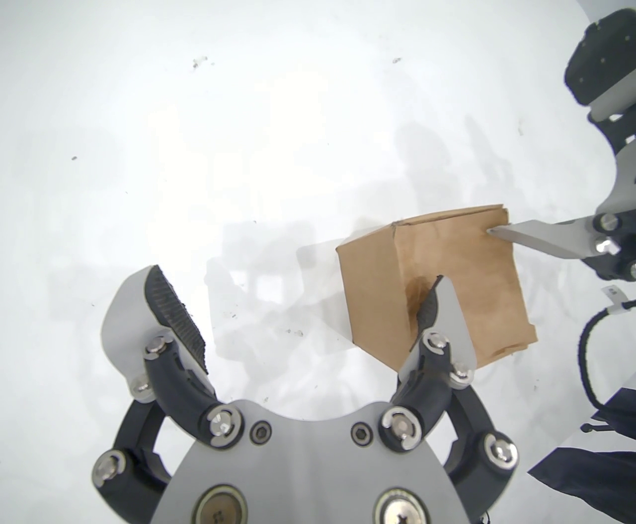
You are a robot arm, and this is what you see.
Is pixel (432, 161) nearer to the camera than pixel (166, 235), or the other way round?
Between pixel (166, 235) and pixel (432, 161), the one more in the foreground is pixel (166, 235).
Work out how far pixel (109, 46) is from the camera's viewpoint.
Pixel (109, 46) sits 0.156 meters from the camera.
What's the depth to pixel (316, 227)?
In this image, the depth of pixel (316, 227) is roughly 0.189 meters.
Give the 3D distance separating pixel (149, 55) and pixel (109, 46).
Taking depth into account, pixel (149, 55) and pixel (109, 46) are 0.031 meters apart.
